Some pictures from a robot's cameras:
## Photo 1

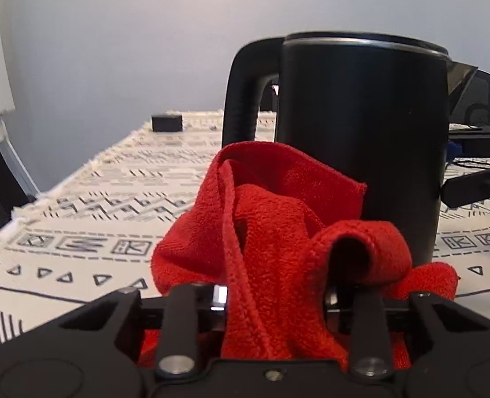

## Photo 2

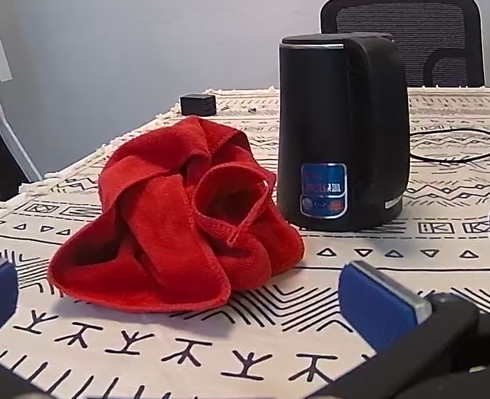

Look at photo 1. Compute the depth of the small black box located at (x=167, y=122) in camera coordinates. The estimated depth of the small black box located at (x=167, y=122) from the camera is 72.7 cm.
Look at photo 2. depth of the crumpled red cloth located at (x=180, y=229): The depth at the crumpled red cloth located at (x=180, y=229) is 35.1 cm.
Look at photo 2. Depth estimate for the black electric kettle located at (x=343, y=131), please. The depth at the black electric kettle located at (x=343, y=131) is 42.8 cm.
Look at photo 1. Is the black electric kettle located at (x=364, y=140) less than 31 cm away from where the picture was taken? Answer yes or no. Yes
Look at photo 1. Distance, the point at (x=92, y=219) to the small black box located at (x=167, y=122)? The point at (x=92, y=219) and the small black box located at (x=167, y=122) are 42.9 cm apart.
